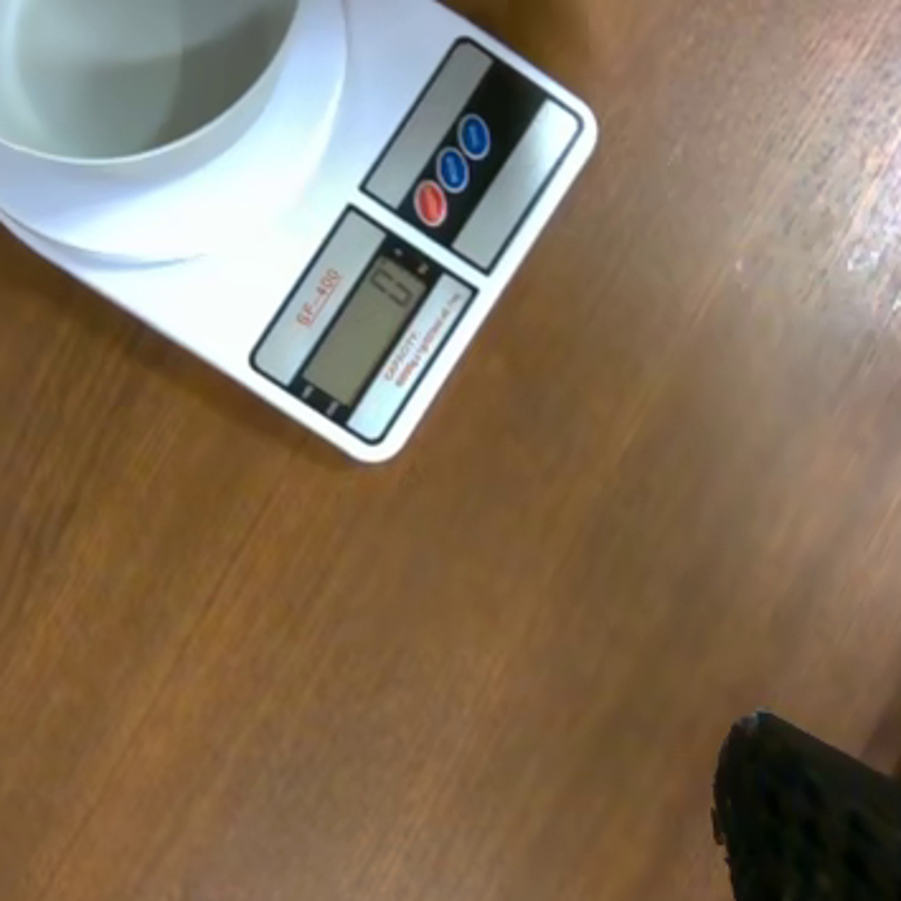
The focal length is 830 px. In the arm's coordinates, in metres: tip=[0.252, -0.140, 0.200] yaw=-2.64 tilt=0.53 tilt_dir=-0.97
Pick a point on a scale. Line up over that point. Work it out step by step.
Scale: at (313, 257)
Where the gripper would land: (376, 591)
Gap right in the picture ~ -0.022 m
Gap up in the picture ~ 0.118 m
Picture right, in the arm's axes = (cos(yaw), sin(yaw)) = (cos(-2.64), sin(-2.64)) = (-0.877, -0.481)
Picture up, in the arm's axes = (-sin(yaw), cos(yaw)) = (0.481, -0.877)
Move = gap right * picture right + gap up * picture up = -0.022 * (-0.877, -0.481) + 0.118 * (0.481, -0.877) = (0.076, -0.093) m
New position = tip + move = (0.252, -0.140) + (0.076, -0.093) = (0.328, -0.233) m
Distance to move = sqrt(0.076**2 + (-0.093)**2) = 0.120 m
Lined up before moving (within 0.02 m)? 0.120 >= 0.02, so no
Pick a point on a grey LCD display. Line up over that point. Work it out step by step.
Grey LCD display: at (371, 321)
Where the gripper would land: (376, 591)
Gap right in the picture ~ -0.002 m
Gap up in the picture ~ 0.097 m
Picture right, in the arm's axes = (cos(yaw), sin(yaw)) = (cos(-2.64), sin(-2.64)) = (-0.877, -0.481)
Picture up, in the arm's axes = (-sin(yaw), cos(yaw)) = (0.481, -0.877)
Move = gap right * picture right + gap up * picture up = -0.002 * (-0.877, -0.481) + 0.097 * (0.481, -0.877) = (0.048, -0.084) m
New position = tip + move = (0.252, -0.140) + (0.048, -0.084) = (0.300, -0.224) m
Distance to move = sqrt(0.048**2 + (-0.084)**2) = 0.097 m
Lined up before moving (within 0.02 m)? 0.097 >= 0.02, so no
